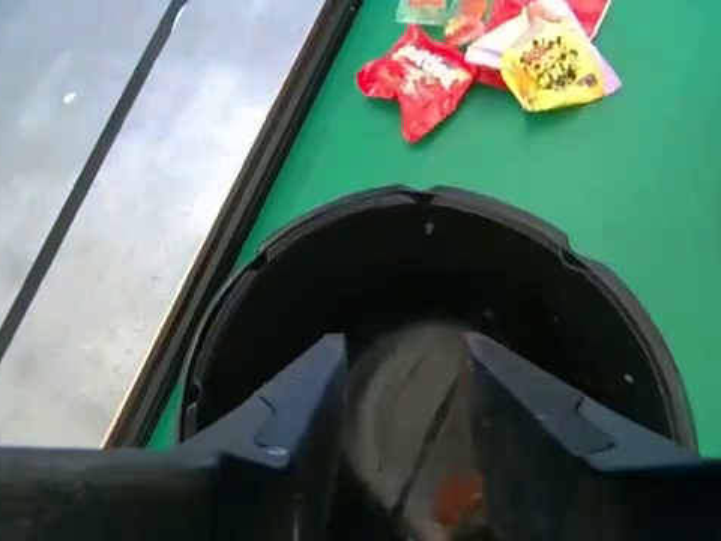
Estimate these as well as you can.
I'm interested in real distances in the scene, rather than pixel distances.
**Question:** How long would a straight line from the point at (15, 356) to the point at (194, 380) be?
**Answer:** roughly 1662 mm

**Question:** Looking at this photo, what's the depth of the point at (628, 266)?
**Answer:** roughly 288 mm

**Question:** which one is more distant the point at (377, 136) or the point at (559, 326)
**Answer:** the point at (377, 136)

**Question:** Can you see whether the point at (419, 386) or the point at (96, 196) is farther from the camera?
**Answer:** the point at (96, 196)

